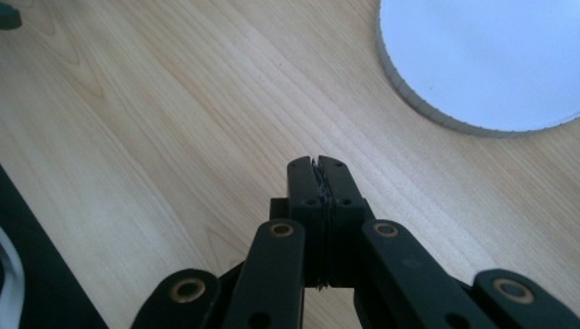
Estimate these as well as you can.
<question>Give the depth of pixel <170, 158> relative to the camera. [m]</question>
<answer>It's 0.229m away.</answer>
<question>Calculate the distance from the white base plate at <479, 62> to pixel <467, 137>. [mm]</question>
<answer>Just about 53mm.</answer>
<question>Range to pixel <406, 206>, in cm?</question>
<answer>Somewhere near 20.6cm.</answer>
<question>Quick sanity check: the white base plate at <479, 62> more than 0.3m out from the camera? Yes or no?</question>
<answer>No</answer>
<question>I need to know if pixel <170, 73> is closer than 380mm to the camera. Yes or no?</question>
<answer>Yes</answer>
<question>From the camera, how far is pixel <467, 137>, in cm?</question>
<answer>The camera is 20.9cm from pixel <467, 137>.</answer>
